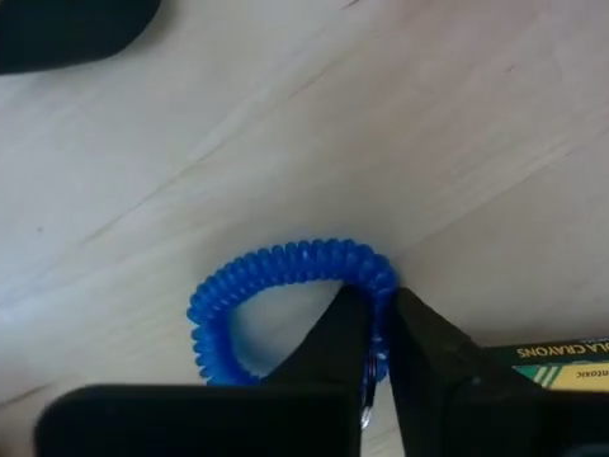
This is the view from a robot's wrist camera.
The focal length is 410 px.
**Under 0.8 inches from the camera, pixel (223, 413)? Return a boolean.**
false

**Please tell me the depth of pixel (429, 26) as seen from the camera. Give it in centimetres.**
roughly 8.1 centimetres

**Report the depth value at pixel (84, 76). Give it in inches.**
roughly 3.6 inches

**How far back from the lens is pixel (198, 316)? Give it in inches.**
roughly 4.0 inches

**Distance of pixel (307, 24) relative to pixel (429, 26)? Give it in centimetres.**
roughly 2.5 centimetres

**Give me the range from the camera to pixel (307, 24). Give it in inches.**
roughly 3.3 inches

